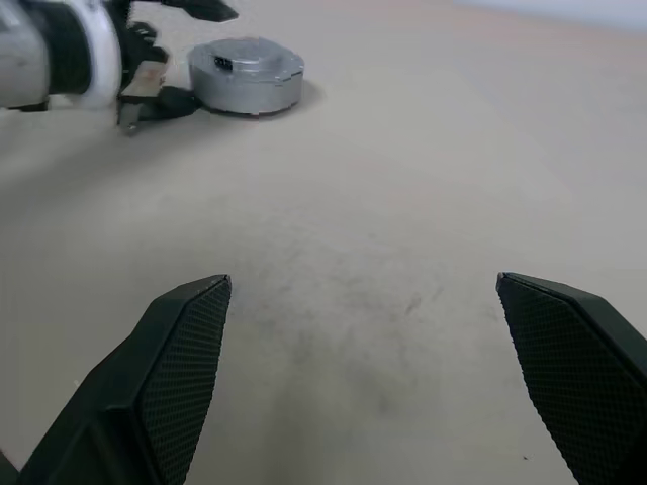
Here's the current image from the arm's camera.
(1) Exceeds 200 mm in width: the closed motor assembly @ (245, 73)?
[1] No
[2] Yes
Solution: 1
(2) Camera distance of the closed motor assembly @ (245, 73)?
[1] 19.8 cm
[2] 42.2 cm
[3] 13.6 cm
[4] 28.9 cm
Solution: 4
